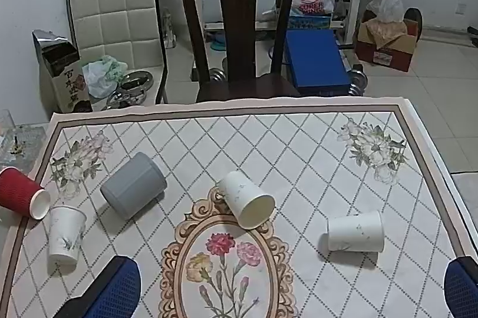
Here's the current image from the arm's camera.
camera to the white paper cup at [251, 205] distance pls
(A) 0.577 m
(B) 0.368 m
A
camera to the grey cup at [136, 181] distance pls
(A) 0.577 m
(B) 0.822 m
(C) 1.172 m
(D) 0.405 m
A
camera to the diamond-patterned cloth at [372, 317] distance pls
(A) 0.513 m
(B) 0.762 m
A
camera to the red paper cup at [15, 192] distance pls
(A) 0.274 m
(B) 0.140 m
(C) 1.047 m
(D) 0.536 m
D
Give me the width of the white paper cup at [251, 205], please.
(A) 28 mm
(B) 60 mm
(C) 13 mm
B
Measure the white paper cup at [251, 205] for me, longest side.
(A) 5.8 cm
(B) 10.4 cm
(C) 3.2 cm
B
